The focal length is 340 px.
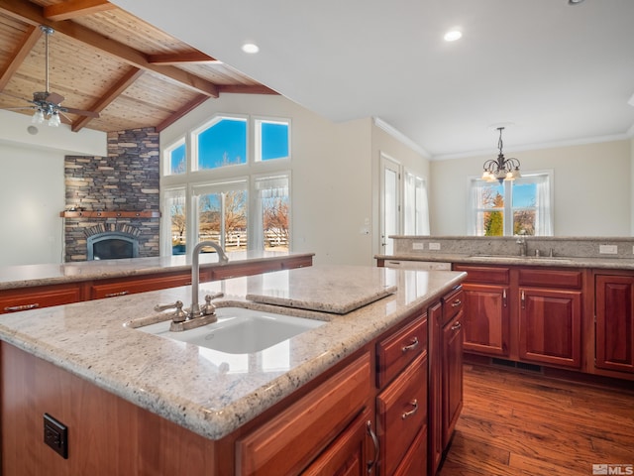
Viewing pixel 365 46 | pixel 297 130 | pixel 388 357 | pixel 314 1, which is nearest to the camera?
pixel 388 357

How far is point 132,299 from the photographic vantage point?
1.31 m

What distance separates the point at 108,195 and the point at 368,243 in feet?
19.6

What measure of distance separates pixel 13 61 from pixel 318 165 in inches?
170

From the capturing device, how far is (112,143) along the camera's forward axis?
7.41 meters

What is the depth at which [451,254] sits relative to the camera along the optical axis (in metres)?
3.54

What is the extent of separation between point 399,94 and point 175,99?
4707 millimetres

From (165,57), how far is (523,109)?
15.8ft

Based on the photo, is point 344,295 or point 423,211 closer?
point 344,295

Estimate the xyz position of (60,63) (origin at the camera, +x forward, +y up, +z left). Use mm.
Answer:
(4934, 2513, 3701)

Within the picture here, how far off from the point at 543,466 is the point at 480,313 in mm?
1321

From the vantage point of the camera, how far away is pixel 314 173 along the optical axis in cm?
519

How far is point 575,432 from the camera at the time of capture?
203 cm

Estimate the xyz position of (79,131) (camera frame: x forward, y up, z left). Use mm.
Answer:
(6949, 2168, 4830)

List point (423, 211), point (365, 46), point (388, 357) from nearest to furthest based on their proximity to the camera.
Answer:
1. point (388, 357)
2. point (365, 46)
3. point (423, 211)

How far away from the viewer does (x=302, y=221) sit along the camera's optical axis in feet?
17.6

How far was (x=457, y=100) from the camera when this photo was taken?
13.1 ft

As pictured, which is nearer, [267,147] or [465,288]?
[465,288]

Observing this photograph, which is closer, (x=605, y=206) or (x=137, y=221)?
(x=605, y=206)

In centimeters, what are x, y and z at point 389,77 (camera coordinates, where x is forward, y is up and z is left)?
(340, 159, -73)

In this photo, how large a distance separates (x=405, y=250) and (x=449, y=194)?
3.70 metres

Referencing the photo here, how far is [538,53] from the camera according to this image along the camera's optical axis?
291 centimetres

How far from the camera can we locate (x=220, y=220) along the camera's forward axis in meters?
6.65
